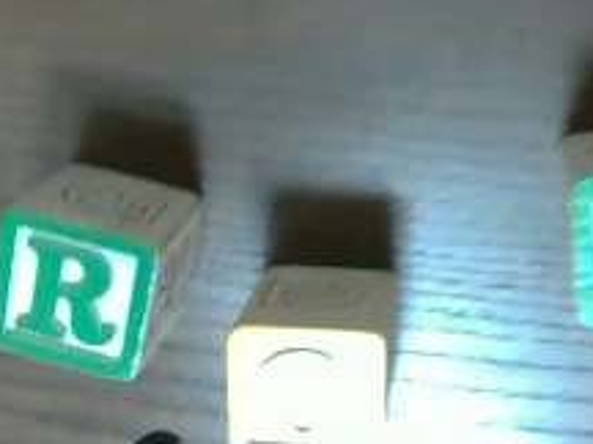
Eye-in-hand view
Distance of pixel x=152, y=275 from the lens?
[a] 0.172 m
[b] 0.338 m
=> a
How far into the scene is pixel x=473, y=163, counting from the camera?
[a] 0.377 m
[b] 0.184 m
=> b
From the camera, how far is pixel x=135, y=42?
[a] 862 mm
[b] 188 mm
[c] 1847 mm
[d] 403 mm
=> b
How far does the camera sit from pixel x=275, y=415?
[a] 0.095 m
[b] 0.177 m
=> b
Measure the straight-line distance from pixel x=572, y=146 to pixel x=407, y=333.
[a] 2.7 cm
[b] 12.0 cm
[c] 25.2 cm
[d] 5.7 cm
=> d
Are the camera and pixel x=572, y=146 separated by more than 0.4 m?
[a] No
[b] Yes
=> a
